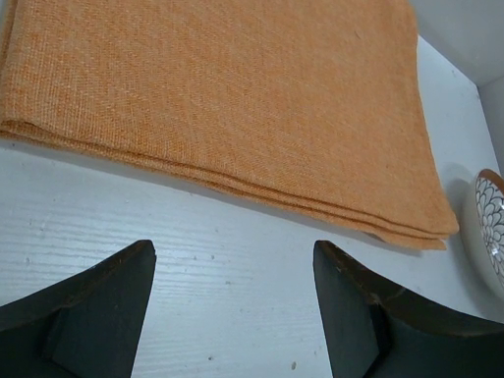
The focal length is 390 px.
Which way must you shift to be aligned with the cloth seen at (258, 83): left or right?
Pretty sure it's right.
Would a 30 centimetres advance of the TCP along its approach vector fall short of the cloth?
No
